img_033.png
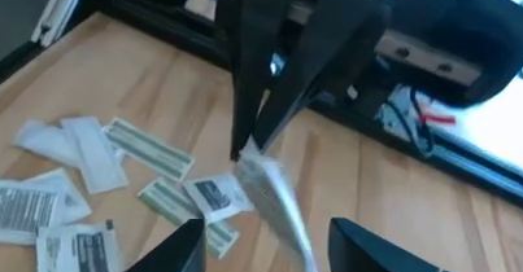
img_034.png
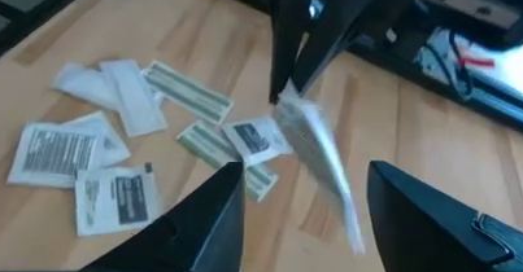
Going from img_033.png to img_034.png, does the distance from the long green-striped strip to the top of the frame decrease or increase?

decrease

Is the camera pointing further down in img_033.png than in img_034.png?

no

